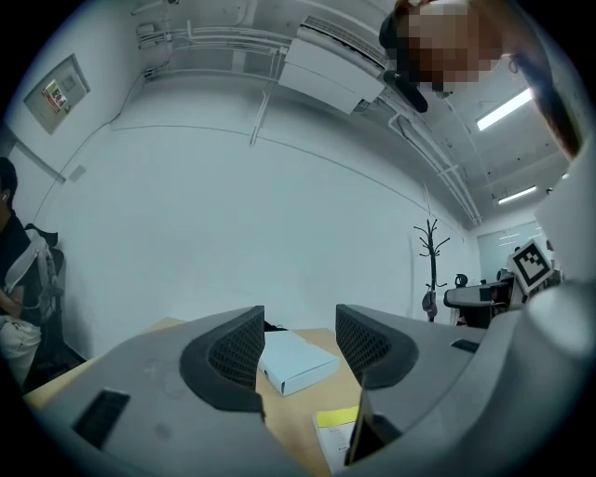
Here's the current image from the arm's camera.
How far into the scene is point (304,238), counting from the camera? Estimated at 910 mm.
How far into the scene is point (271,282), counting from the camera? Estimated at 787 mm.
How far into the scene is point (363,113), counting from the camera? Estimated at 1317 mm.
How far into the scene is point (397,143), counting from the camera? Estimated at 1780 mm.
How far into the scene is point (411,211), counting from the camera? Estimated at 1456 mm.
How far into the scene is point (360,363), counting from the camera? Estimated at 62 mm.
